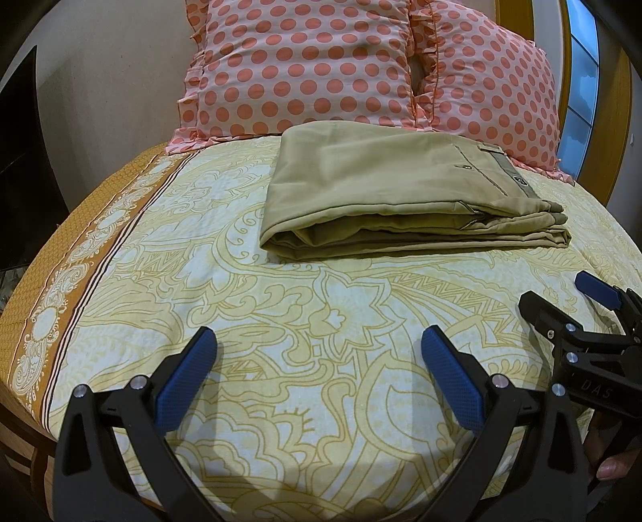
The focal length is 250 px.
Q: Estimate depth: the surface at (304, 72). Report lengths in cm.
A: Estimated at 33.0 cm.
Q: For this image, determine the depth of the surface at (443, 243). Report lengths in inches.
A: Around 6.4 in.
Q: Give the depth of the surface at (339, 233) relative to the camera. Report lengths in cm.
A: Approximately 15.6 cm.
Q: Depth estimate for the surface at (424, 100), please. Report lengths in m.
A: Its depth is about 0.412 m.
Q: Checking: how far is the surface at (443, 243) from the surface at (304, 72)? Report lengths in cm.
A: About 37.5 cm apart.
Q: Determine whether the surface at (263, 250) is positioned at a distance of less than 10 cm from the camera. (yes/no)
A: no
